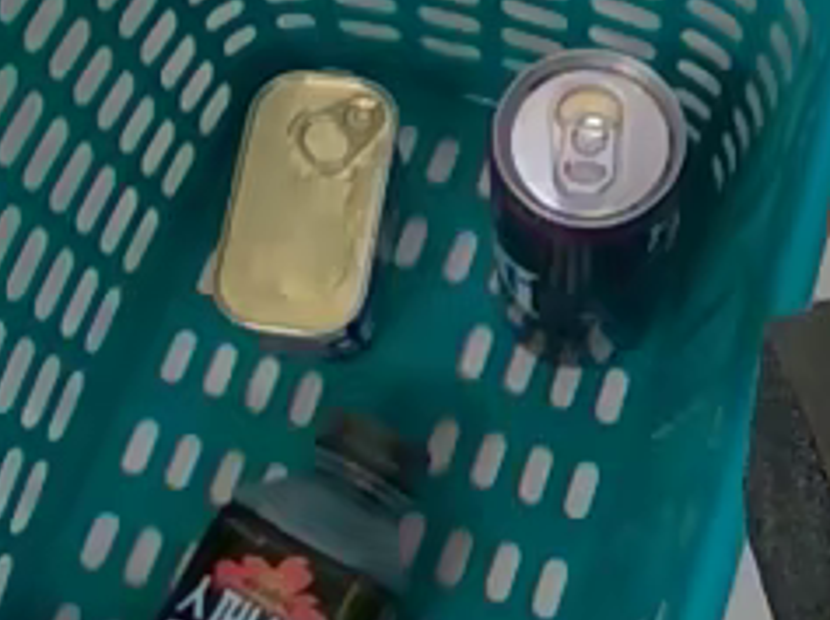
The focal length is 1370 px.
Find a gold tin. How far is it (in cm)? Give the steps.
Location: (302, 218)
Endpoints: (283, 343), (327, 73)
Size in the image = √((327 − 283)² + (343 − 73)²) = 274 px
True size ≈ 10.4 cm
Distance from the camera = focal length × true size / size in the image = 1370 × 10.4 / 274 = 52.0 cm
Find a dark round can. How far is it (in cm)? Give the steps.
Location: (590, 141)
Endpoints: (492, 201), (677, 201)
Size in the image = 677 − 492 = 185 px
True size ≈ 5.3 cm
Distance from the camera = focal length × true size / size in the image = 1370 × 5.3 / 185 = 39.2 cm
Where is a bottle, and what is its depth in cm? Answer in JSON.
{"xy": [288, 586], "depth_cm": 42.9}
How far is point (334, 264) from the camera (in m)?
0.49
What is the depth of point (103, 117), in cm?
47.2
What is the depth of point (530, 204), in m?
0.38
